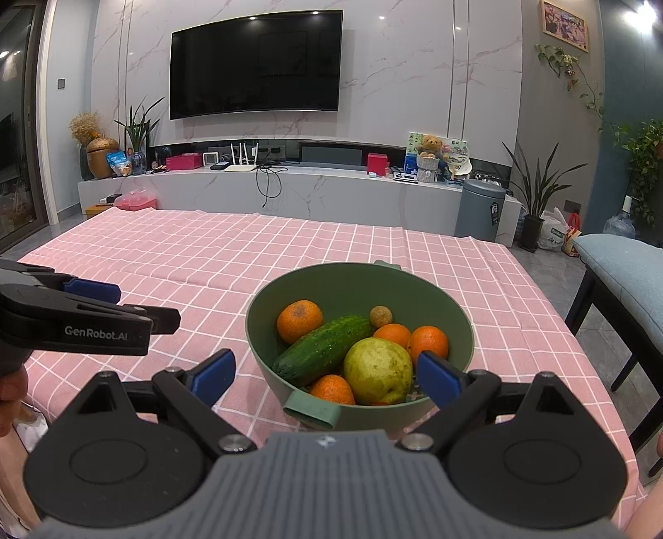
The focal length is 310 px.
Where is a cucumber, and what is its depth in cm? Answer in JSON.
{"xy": [321, 350], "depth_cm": 24.3}
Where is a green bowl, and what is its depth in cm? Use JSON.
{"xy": [344, 289], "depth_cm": 33.6}
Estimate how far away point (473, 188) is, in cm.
140.7
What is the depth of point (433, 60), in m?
1.47
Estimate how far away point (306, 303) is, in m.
0.29
